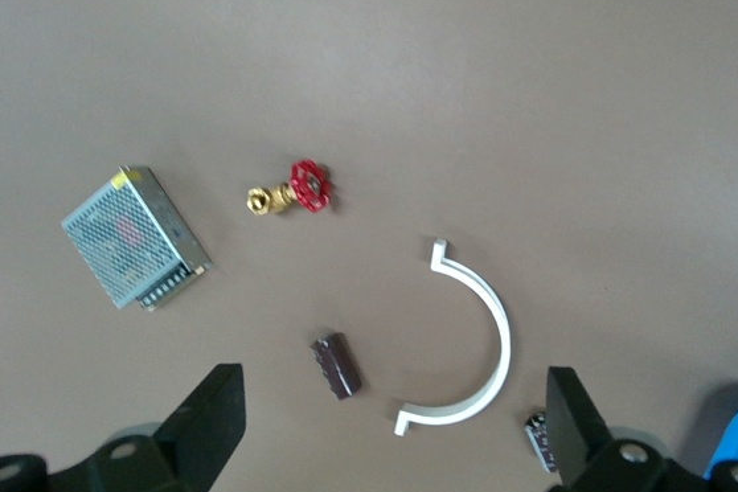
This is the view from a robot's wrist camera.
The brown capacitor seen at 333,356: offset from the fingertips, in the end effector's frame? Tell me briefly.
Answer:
Go 84mm left, 124mm down and 338mm forward.
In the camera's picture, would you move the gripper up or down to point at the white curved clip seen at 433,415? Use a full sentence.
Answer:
It has to go down to point at the white curved clip seen at 433,415.
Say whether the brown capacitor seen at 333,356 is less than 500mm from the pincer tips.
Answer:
yes
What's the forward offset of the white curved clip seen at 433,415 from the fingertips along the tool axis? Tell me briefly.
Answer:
The white curved clip seen at 433,415 is 324mm ahead.
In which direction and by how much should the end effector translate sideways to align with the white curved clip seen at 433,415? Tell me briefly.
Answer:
15mm right or so.
